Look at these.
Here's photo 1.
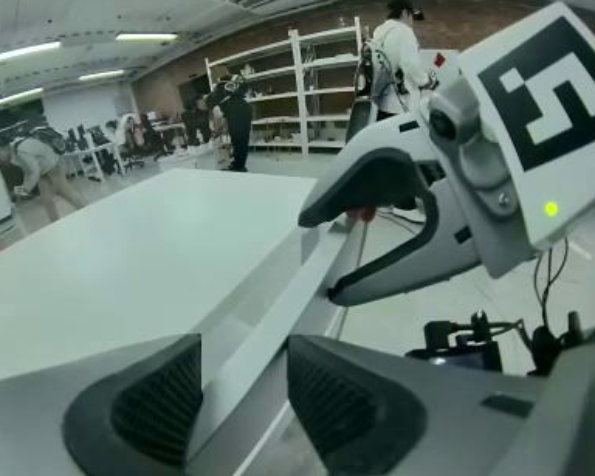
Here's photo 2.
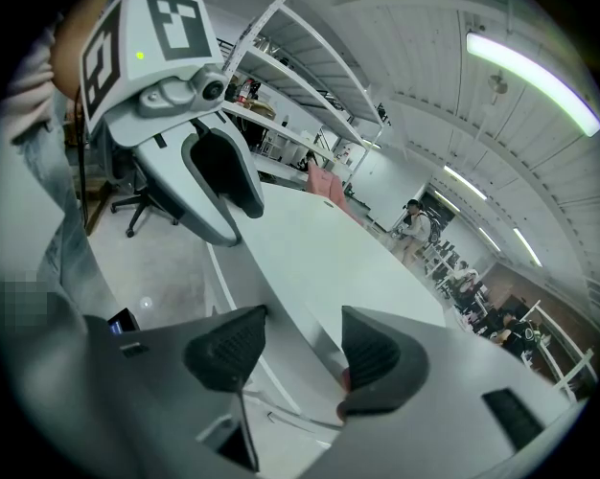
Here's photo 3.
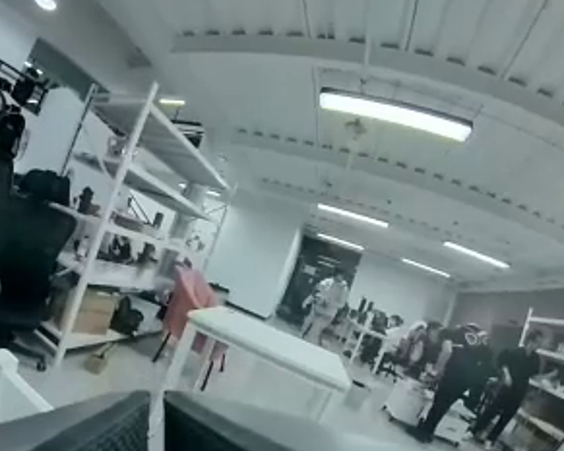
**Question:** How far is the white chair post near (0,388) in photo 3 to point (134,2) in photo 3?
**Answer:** 2.689 m.

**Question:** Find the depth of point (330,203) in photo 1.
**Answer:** 0.175 m.

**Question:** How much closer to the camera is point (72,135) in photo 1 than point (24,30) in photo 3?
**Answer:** 1.156 m.

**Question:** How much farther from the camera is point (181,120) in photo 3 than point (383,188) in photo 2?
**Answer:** 2.031 m.

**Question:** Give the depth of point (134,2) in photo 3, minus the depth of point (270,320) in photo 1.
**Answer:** 1.714 m.

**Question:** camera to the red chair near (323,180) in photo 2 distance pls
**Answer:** 1.472 m.

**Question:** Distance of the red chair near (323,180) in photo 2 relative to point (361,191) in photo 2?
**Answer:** 4.817 m.

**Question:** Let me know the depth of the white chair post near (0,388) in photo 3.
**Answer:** 0.200 m.

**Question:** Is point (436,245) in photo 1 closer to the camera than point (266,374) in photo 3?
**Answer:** Yes.

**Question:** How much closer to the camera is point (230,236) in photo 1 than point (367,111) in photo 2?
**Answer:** 1.090 m.

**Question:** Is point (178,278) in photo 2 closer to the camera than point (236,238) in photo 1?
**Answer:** No.

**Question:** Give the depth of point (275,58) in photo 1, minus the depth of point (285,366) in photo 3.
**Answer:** 2.353 m.

